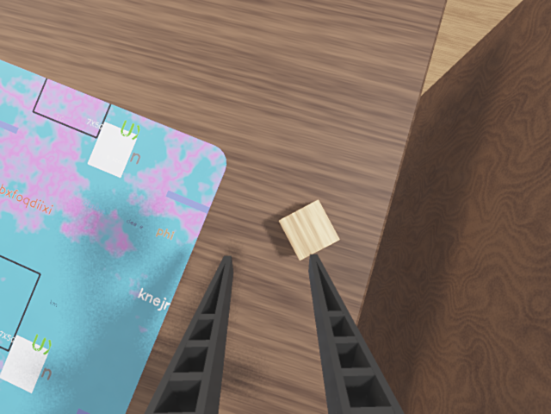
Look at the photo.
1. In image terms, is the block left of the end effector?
No
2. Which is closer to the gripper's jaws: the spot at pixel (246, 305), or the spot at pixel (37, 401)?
spot at pixel (246, 305)
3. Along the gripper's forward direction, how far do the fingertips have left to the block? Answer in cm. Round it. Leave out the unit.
6
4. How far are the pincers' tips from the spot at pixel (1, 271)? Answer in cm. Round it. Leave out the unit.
22
